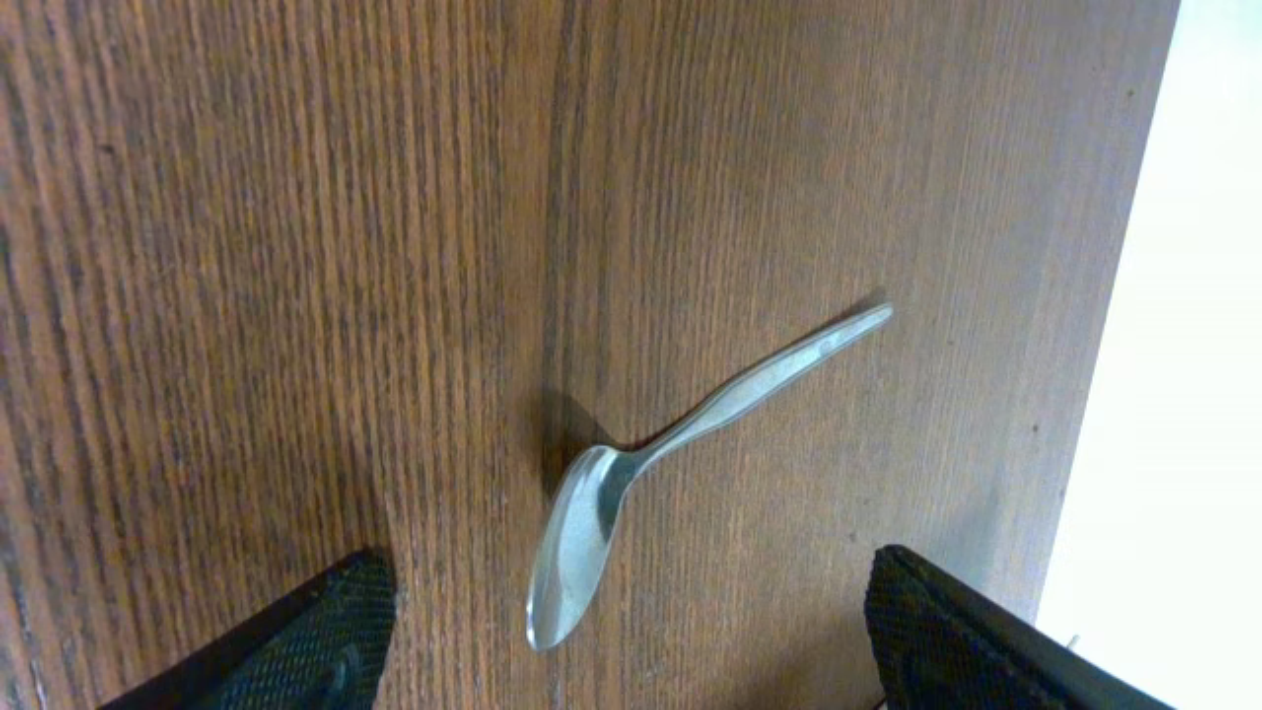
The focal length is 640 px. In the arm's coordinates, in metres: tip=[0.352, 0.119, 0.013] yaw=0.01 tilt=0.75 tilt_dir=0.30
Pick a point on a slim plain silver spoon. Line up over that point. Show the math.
Slim plain silver spoon: at (606, 470)
Spot straight below the gripper: (525, 514)
Error right in the image ~ 0.018 m
Error up in the image ~ 0.004 m
Image right, in the arm's axes = (cos(yaw), sin(yaw)) = (cos(0.01), sin(0.01)) = (1.000, 0.010)
Image up, in the arm's axes = (-sin(yaw), cos(yaw)) = (-0.010, 1.000)
Move = error right * image right + error up * image up = 0.018 * (1.000, 0.010) + 0.004 * (-0.010, 1.000) = (0.018, 0.004) m
New position = tip + move = (0.352, 0.119) + (0.018, 0.004) = (0.370, 0.123) m
Length of the move = sqrt(0.018**2 + 0.004**2) = 0.018 m
Lined up already (within 0.02 m)? 0.018 < 0.02, so yes
